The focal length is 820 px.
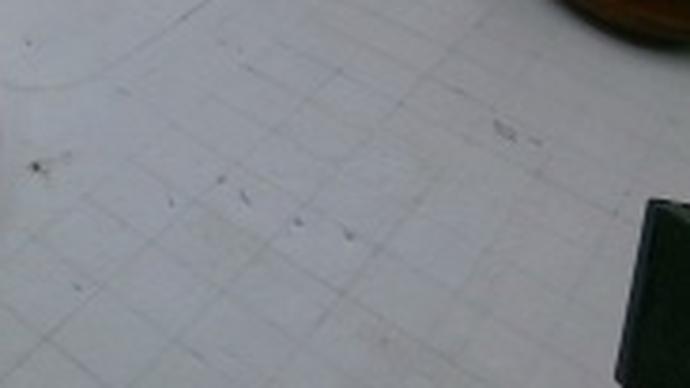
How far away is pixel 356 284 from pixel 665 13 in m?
0.17

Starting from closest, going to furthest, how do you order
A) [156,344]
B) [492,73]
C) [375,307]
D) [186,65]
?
[156,344], [375,307], [186,65], [492,73]

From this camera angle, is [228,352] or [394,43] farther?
[394,43]

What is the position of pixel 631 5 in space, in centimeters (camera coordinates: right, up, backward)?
(10.0, 6.8, -31.9)

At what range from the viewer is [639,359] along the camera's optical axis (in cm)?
10.3

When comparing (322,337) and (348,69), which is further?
(348,69)

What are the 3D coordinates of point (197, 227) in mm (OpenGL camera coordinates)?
(-40, -9, -218)

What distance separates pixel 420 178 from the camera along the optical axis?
25.1cm

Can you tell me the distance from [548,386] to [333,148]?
8.9 centimetres

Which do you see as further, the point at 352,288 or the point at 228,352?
the point at 352,288

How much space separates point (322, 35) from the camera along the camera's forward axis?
0.957ft

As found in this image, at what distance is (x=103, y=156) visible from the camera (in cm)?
22.9

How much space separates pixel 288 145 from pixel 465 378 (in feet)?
0.28

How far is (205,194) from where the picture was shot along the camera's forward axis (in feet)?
0.75

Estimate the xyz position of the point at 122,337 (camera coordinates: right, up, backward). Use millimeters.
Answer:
(-53, -34, -190)

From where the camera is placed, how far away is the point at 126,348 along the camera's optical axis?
0.616ft

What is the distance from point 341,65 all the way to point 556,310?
106 millimetres

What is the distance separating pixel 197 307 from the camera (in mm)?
201

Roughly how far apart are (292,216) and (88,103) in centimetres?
7.3

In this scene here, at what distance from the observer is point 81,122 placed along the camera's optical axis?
0.772 feet

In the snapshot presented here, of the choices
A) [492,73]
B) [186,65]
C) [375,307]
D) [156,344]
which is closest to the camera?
[156,344]

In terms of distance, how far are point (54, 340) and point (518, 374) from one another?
11.2 cm

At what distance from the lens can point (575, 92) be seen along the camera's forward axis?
0.976ft
